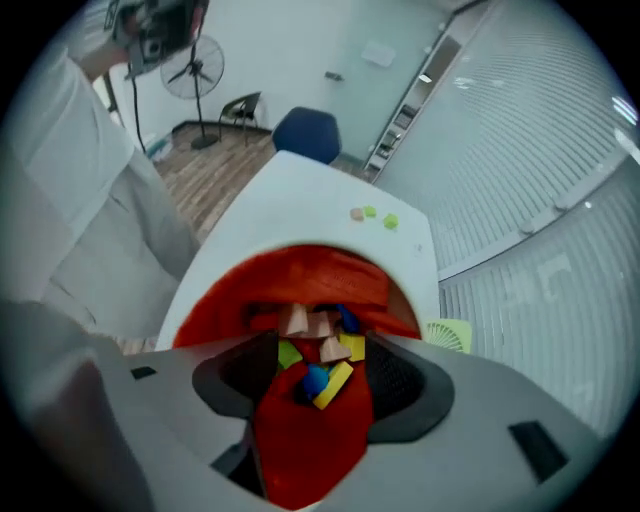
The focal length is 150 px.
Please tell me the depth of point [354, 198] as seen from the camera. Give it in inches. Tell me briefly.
The depth of point [354, 198] is 17.1 inches.
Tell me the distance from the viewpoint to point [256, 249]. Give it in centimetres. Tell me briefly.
Point [256, 249] has a depth from the camera of 29.7 centimetres.
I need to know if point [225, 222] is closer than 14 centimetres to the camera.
no
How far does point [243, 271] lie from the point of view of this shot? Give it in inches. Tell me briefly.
Along the camera's viewing axis, point [243, 271] is 3.7 inches out.
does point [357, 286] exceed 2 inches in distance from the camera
yes
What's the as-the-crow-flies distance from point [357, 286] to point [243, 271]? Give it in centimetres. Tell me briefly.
The distance of point [357, 286] from point [243, 271] is about 8.9 centimetres.
